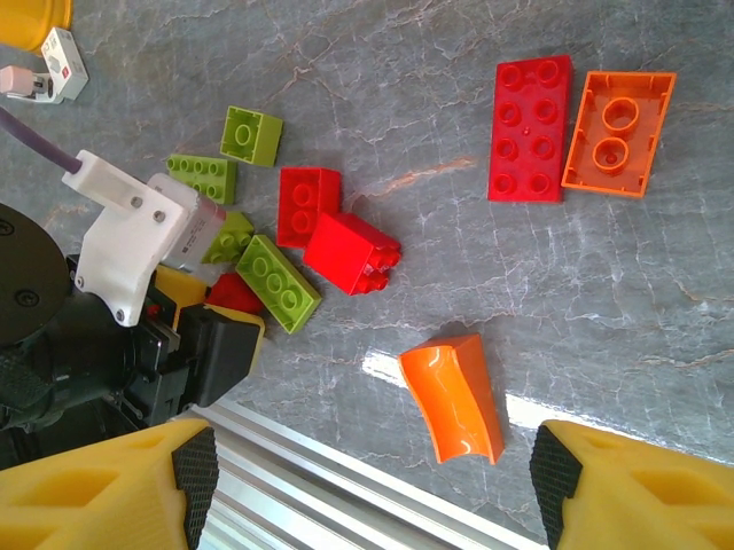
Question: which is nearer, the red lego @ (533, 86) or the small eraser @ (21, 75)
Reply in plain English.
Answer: Of the red lego @ (533, 86) and the small eraser @ (21, 75), the lower depth value goes to the red lego.

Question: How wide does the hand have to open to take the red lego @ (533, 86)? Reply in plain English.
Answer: The real width of the red lego @ (533, 86) is roughly 3.1 cm.

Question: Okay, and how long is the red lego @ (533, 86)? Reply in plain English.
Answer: The physical length of the red lego @ (533, 86) comes to roughly 6.2 cm.

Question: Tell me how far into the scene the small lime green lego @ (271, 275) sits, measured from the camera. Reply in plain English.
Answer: The small lime green lego @ (271, 275) lies at roughly 29.6 cm from the camera.

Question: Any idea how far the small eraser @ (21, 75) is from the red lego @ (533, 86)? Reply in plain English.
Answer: A straight line from the small eraser @ (21, 75) to the red lego @ (533, 86) would be 45.5 cm long.

